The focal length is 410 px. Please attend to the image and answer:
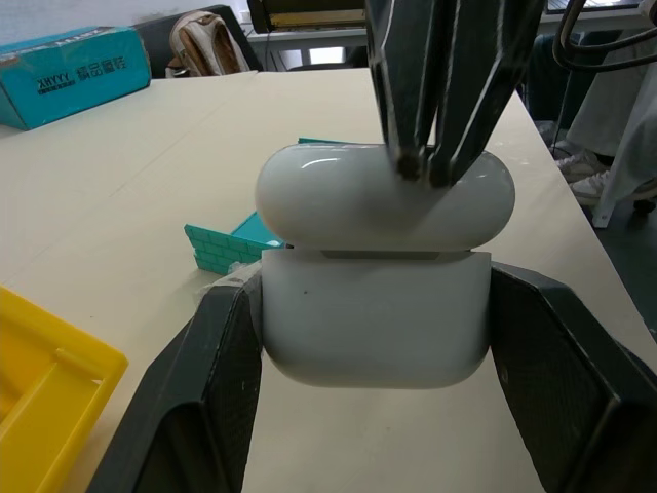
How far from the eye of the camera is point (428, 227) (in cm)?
7.7

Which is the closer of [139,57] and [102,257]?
[102,257]

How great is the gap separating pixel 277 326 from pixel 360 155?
0.040 m

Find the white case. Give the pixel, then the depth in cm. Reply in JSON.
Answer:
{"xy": [375, 319], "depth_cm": 8.5}

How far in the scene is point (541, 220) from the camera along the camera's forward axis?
0.293 m

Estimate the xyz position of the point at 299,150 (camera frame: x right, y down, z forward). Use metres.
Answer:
(-0.006, -0.020, 0.080)

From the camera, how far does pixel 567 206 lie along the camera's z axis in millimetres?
304

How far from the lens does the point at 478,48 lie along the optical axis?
6.4cm

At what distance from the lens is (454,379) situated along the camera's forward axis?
0.280ft

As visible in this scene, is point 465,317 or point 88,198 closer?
point 465,317

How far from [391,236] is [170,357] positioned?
0.045 m

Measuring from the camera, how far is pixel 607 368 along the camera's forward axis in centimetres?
5.9

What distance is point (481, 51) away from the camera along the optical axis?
0.064 m

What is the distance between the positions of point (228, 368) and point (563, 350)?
55 millimetres

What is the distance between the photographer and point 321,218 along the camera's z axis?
77 mm

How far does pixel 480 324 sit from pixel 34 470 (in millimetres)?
162

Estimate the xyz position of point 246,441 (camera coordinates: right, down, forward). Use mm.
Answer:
(-15, 36, 75)

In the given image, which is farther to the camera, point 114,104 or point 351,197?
point 114,104
